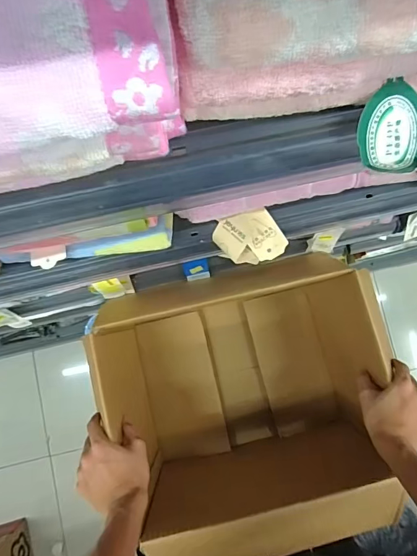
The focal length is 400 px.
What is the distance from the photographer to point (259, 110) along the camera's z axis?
0.22m

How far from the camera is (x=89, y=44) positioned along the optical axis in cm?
12.7

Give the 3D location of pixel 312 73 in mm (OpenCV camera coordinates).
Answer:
(48, -94, 180)

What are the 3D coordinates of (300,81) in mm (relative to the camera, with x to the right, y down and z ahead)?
(43, -91, 182)

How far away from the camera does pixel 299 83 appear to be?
0.599 ft

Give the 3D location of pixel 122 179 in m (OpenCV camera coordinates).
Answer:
(-0.049, -0.057, 0.231)

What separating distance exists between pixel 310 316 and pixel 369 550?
0.90 meters

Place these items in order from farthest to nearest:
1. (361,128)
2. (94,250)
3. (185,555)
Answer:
(185,555) > (94,250) > (361,128)

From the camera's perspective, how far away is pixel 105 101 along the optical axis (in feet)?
0.43

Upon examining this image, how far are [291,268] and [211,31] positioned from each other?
56.5 centimetres

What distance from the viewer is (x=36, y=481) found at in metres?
1.34

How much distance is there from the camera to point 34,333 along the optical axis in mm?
1188

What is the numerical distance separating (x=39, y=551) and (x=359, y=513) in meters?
1.15

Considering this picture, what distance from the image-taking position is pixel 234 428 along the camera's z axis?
86.4cm

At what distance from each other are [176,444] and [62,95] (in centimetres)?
82.9

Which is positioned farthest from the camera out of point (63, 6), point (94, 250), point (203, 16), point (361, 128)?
point (94, 250)

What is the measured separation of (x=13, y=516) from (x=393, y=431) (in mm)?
1280

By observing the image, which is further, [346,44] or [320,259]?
[320,259]

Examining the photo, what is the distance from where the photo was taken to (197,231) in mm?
466

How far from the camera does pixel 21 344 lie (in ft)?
4.04

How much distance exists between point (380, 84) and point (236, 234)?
0.736 feet

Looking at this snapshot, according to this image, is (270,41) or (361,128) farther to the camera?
(361,128)

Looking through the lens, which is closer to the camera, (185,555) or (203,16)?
(203,16)
